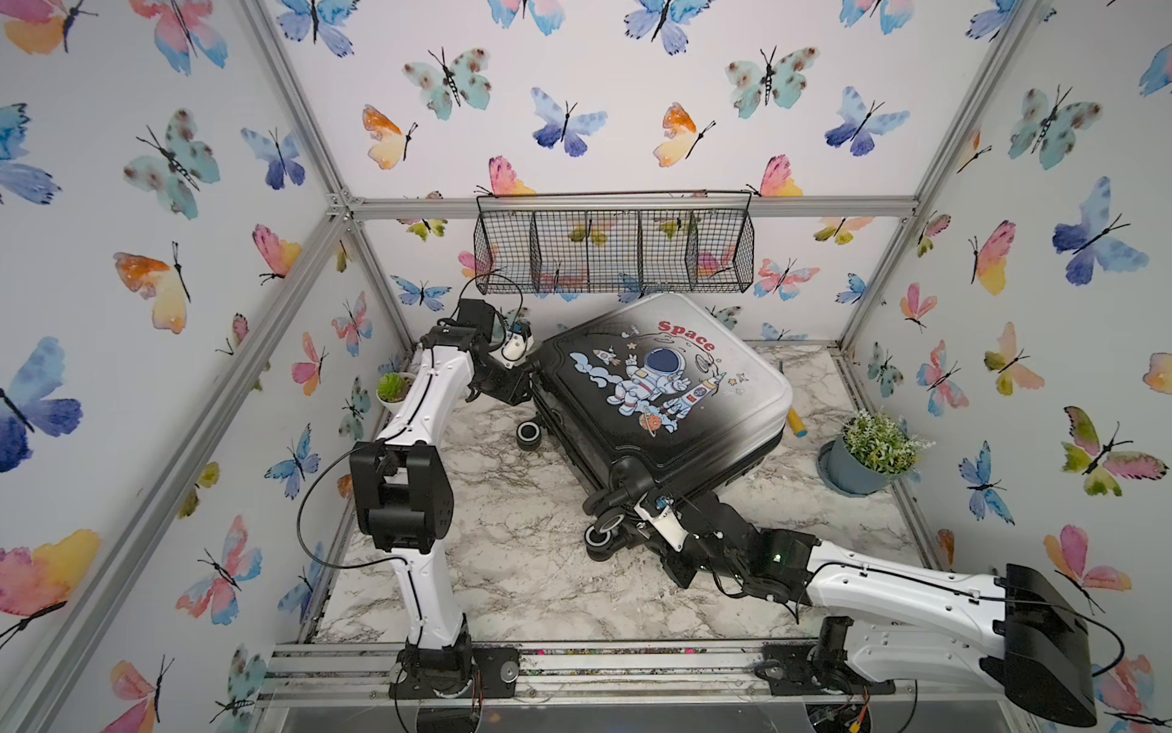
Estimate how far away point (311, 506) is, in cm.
47.6
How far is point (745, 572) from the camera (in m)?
0.585
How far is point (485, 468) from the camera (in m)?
1.001
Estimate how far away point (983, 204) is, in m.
0.936
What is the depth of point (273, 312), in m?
0.734
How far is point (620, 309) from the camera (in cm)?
98.4
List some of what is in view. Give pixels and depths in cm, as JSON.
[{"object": "white flower plant grey pot", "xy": [874, 449], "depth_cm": 84.6}]
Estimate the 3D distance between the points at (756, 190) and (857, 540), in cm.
72.8
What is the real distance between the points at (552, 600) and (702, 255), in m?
0.768
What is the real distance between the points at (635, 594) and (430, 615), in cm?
37.4
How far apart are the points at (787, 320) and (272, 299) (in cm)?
112.1
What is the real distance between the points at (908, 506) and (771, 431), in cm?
39.9
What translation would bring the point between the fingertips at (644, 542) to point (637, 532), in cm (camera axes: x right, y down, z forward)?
-1.2, -1.8, -0.4
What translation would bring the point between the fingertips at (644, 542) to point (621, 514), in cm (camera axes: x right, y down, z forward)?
-4.1, -6.2, -5.5
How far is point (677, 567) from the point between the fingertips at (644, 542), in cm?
10.5
